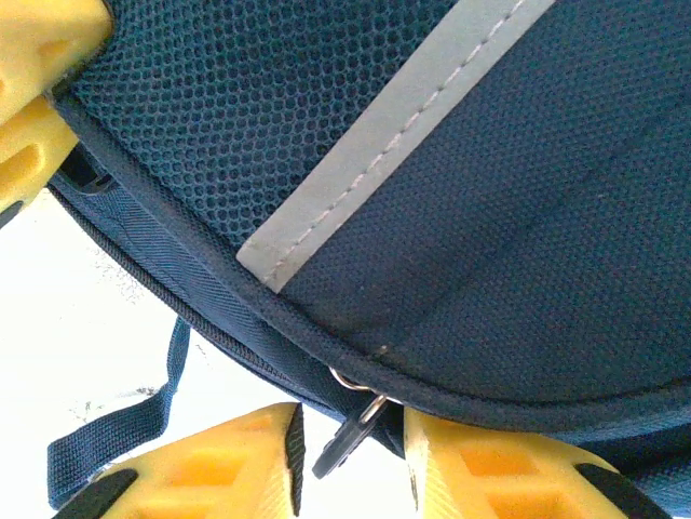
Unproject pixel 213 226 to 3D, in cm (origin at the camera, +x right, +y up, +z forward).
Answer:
(-2.3, 0.6, 7.2)

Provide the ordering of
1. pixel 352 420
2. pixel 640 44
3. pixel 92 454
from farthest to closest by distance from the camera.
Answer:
pixel 92 454 → pixel 352 420 → pixel 640 44

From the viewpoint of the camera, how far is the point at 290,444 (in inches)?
2.97

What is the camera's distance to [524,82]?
0.063m

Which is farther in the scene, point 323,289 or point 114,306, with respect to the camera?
point 114,306

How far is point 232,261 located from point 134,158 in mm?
25

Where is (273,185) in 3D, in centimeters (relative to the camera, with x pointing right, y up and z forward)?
(-1.2, 1.2, 7.0)

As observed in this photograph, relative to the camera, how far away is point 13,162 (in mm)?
81

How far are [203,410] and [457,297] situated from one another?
0.146 metres

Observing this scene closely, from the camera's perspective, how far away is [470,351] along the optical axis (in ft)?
0.233

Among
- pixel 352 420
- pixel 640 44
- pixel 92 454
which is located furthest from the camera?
pixel 92 454

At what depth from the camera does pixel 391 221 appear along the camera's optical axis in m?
0.068

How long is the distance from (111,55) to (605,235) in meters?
0.088

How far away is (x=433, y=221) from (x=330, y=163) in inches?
0.74

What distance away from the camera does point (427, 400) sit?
7.0cm

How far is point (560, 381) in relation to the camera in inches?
2.74

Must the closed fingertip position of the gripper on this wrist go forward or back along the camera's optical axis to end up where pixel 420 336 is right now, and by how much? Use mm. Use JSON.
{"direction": "back", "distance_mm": 21}

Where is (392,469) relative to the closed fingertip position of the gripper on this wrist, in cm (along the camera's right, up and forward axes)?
(1.6, -4.9, 7.5)

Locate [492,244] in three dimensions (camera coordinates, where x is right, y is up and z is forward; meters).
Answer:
(0.023, 0.002, 0.068)

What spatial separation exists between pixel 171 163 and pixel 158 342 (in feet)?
0.434

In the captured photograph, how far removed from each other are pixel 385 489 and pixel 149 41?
17.0 centimetres

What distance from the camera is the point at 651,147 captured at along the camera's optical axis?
0.064 meters

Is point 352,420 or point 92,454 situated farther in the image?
point 92,454

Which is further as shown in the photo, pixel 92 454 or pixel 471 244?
pixel 92 454

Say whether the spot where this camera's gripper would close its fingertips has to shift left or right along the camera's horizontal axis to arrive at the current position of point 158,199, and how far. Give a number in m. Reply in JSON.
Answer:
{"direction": "left", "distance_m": 0.034}

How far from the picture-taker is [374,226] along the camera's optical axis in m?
0.068

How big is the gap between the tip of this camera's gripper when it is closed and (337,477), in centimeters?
9.5
